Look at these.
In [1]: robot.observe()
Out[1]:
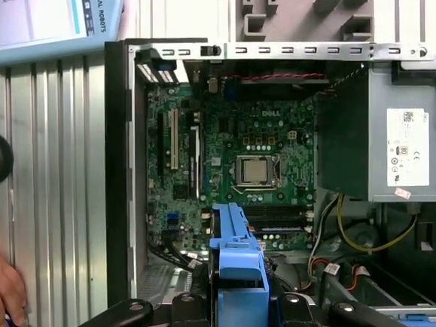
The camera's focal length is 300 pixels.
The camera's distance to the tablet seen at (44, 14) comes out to 41.5 cm.
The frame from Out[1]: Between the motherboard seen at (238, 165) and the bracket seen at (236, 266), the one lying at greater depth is the motherboard.
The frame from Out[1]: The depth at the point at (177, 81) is 42.0 cm.
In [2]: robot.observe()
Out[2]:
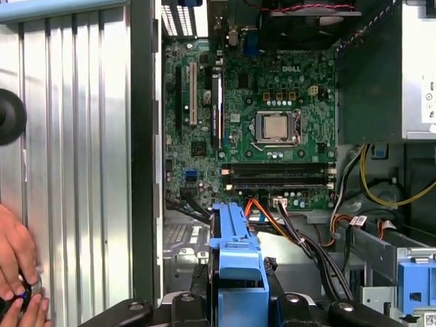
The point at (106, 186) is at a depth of 44.2 cm.
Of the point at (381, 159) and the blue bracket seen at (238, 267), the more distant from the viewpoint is the point at (381, 159).
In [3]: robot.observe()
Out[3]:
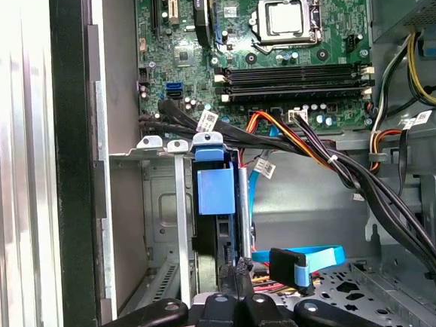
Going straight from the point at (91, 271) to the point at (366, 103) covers 29.6 cm.
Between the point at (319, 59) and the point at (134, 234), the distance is 25.8 cm.
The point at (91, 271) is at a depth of 15.8 cm.
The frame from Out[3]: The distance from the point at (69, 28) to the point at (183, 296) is 16.3 cm.
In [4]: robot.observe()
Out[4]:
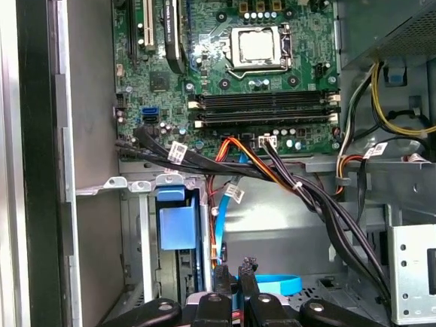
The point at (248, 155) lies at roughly 28.1 cm from the camera.
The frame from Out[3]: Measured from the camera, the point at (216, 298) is 11.6 cm away.
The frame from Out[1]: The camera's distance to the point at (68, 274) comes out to 45.5 cm.
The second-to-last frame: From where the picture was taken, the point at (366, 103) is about 31.0 cm away.
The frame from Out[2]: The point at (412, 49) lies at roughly 28.5 cm from the camera.
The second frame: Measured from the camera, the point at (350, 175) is 43.5 cm away.
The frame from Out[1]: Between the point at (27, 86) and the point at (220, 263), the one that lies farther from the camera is the point at (27, 86).
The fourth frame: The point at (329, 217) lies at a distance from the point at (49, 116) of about 21.7 cm.
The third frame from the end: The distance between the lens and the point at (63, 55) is 43.5 cm.
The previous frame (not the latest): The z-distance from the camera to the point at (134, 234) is 27.9 cm.
